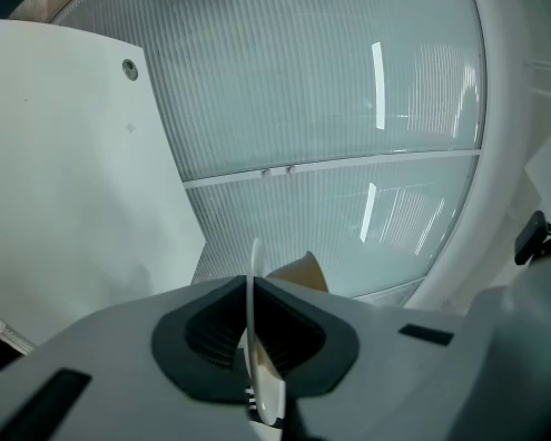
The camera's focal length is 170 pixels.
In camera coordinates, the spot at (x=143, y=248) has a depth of 0.350 m.
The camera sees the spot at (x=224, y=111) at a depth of 0.490 m.
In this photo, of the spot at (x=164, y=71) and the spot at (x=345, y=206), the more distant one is the spot at (x=345, y=206).
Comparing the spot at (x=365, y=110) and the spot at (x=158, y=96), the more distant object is the spot at (x=365, y=110).
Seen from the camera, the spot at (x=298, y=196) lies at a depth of 0.714 m.
